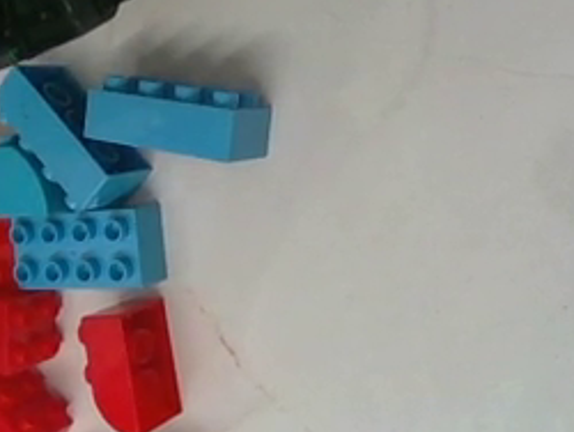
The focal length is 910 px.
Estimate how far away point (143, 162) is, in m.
0.366
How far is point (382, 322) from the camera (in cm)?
32.3
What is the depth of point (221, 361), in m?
0.356
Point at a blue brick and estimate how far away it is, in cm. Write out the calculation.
Position in the image: (95, 249)
Endpoints: (85, 212), (93, 288)
Apparent span = sqrt((93 - 85)^2 + (288 - 212)^2) = 76 px
Actual span: about 3.0 cm
Distance from the camera = focal length * actual span / apparent span = 910 * 3.0 / 76 = 35.9 cm
